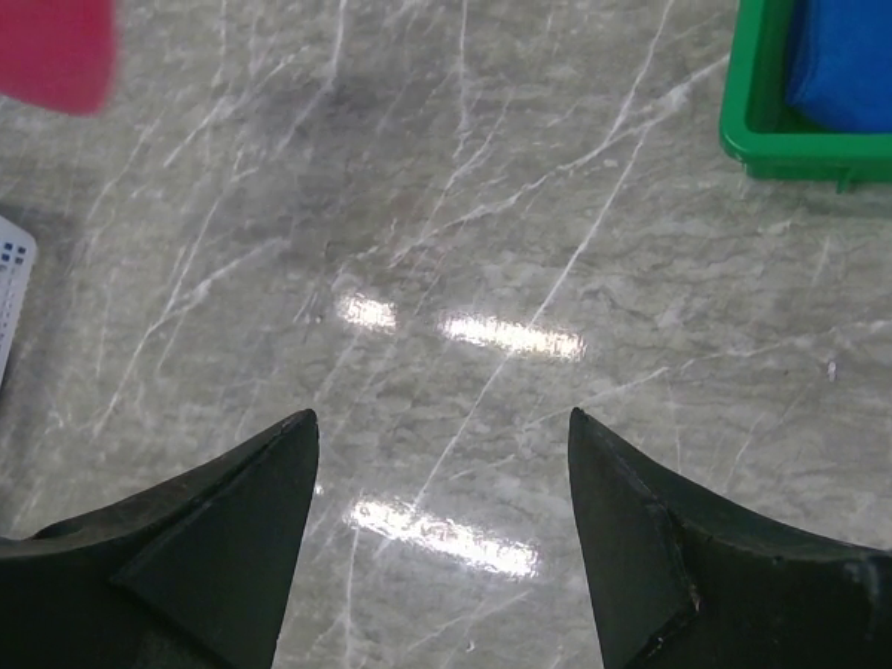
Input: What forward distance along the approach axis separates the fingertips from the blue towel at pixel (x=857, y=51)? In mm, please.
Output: 239
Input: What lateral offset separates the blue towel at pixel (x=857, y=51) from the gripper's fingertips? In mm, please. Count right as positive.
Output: +213
